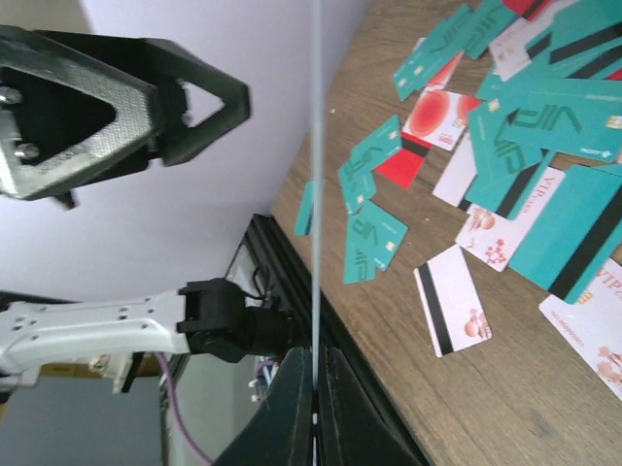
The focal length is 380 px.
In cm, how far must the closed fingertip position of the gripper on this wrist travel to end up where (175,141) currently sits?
15.5

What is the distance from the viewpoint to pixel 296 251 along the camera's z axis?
0.57 meters

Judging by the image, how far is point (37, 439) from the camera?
8.954ft

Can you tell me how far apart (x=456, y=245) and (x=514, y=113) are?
12.1 centimetres

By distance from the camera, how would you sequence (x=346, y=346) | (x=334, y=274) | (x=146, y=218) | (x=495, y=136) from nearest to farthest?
(x=495, y=136) → (x=346, y=346) → (x=334, y=274) → (x=146, y=218)

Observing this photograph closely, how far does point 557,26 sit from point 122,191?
0.64 metres

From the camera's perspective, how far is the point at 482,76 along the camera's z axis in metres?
0.36

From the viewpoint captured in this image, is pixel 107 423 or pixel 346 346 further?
pixel 107 423

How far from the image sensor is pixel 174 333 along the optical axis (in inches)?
16.31

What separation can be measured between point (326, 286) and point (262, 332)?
98 mm

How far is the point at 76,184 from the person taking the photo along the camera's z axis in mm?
157

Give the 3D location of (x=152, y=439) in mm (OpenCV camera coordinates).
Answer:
(-1214, 1598, 2903)

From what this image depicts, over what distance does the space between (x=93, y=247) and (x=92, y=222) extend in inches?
1.95

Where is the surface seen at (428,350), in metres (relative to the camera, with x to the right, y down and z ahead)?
(0.104, 0.104, 0.331)

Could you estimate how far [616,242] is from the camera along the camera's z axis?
0.764 ft

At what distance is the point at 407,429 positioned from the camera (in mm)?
331

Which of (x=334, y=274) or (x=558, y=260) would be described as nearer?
(x=558, y=260)

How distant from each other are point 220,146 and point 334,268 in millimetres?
336

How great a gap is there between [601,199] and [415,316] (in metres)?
0.17

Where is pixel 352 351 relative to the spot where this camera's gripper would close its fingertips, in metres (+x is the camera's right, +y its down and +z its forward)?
(0.046, 0.098, 0.324)

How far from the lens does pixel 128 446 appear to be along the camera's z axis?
281.4 cm

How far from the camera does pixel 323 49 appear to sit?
655 mm

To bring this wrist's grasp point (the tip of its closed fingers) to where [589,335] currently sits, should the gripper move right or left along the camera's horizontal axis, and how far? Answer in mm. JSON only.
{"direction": "right", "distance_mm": 172}

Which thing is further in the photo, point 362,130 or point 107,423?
point 107,423

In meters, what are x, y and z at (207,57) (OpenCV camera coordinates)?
(-0.162, -0.280, 0.601)

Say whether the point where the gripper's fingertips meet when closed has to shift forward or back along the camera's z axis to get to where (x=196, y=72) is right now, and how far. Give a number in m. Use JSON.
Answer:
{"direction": "forward", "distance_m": 0.082}

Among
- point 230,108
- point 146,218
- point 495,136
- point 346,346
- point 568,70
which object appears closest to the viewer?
point 230,108
